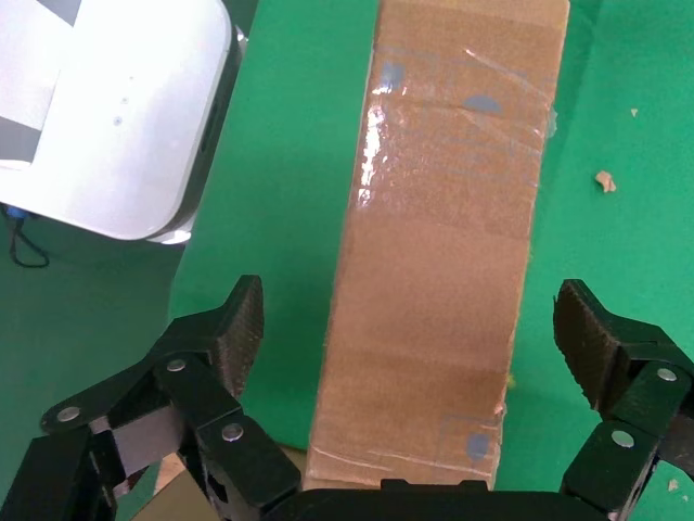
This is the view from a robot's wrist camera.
Next: the surface at <675, 378> or the surface at <560, 194>, which is closer to the camera?
=> The closer one is the surface at <675, 378>.
What is the true 3D distance from the surface at <313, 71> to the surface at <560, 194>? Round it.
=> Roughly 0.23 meters in a straight line.
Tell me the distance from the viewpoint to the surface at <619, 144>. Round it.
=> It's 0.36 meters away.
what is distance of the surface at <624, 105> to the camera
Round it.
=> 0.36 meters from the camera.
